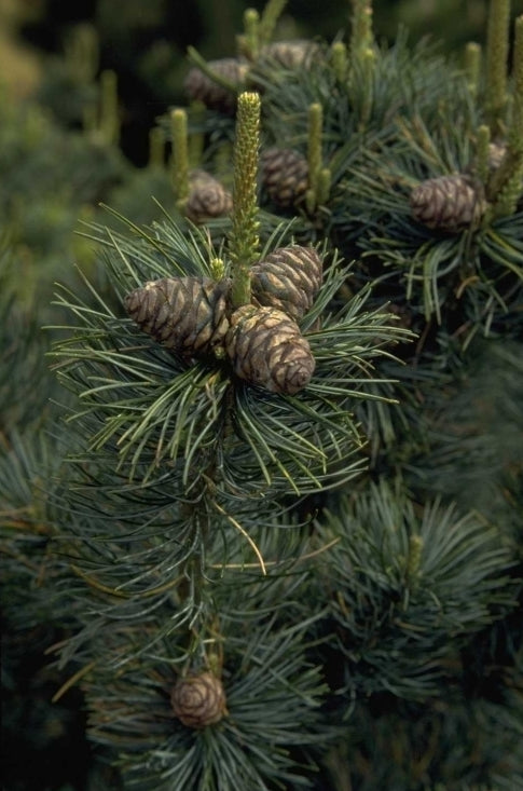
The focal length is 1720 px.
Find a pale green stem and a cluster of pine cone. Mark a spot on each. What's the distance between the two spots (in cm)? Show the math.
Pale green stem: pixel (244, 196), depth ≈ 76.9 cm
Cluster of pine cone: pixel (242, 327), depth ≈ 80.0 cm
Gap in the image plane ≈ 5.7 cm
Depth gap = 80.0 − 76.9 = 3.1 cm
Straight-line distance = √(gap in the image plane² + depth gap²) = √(5.7² + 3.1²) = 6.5 cm
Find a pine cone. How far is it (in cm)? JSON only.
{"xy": [181, 313], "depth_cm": 80.4}
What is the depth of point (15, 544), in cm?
106.1
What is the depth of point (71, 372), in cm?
88.0
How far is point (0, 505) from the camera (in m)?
1.063
